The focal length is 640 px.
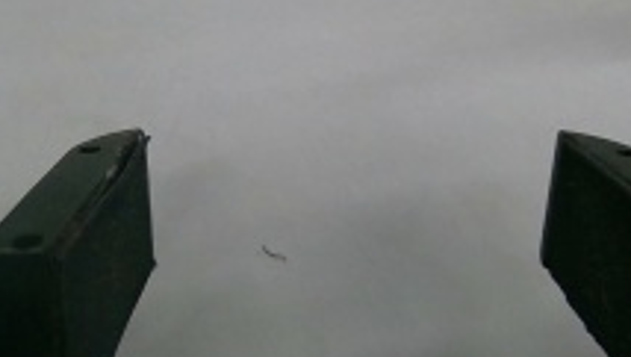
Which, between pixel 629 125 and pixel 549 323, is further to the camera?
pixel 629 125

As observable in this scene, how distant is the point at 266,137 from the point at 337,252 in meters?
0.03

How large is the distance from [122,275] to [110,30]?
0.264 feet

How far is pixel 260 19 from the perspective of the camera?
153 mm

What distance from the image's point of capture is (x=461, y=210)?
5.26 inches

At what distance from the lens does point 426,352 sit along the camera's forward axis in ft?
0.39

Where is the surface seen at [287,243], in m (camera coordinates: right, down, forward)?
(-0.006, 0.012, 0.126)

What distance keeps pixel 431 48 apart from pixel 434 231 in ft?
0.16

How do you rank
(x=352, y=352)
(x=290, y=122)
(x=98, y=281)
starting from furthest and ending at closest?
(x=290, y=122)
(x=352, y=352)
(x=98, y=281)

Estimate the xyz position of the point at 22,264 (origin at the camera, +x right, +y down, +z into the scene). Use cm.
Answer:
(-3.0, 0.9, 6.5)

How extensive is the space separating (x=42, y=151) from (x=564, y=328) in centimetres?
10.8

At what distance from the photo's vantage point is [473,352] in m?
0.12

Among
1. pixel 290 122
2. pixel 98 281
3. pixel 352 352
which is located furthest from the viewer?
pixel 290 122

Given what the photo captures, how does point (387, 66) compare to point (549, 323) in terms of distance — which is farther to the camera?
point (387, 66)

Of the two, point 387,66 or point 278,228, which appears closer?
point 278,228

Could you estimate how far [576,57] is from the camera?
15.8 centimetres

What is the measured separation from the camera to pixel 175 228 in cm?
12.5

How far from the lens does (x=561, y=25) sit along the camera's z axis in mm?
163

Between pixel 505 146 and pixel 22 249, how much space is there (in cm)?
10.7

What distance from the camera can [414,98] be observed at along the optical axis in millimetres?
146

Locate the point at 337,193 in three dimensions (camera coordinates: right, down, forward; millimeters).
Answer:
(4, 3, 132)

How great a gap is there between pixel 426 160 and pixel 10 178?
8.6cm

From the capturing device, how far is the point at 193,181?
130 mm
